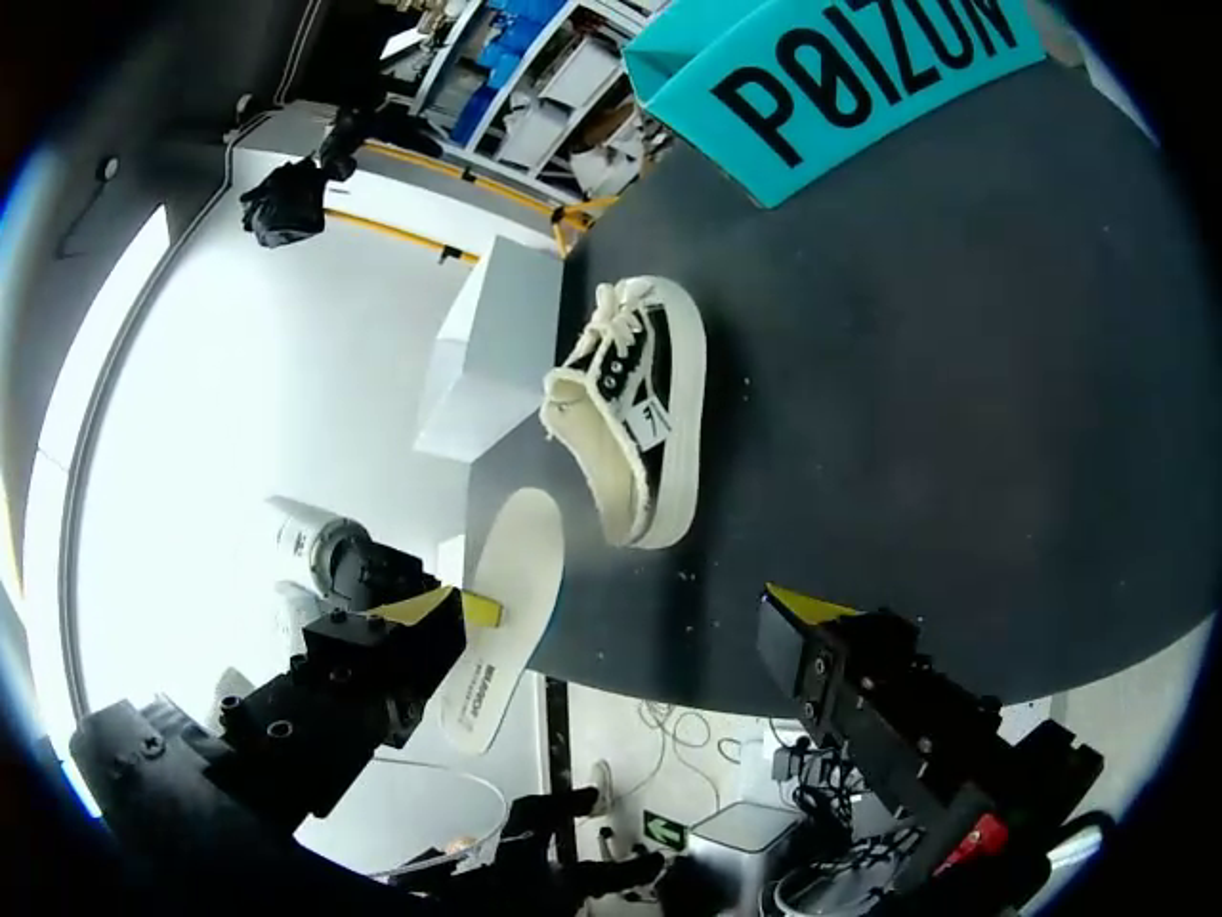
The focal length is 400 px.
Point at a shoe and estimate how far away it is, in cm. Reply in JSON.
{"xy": [625, 396], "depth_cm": 30.5}
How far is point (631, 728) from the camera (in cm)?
130.6
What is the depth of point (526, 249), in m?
0.64
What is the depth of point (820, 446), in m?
0.24
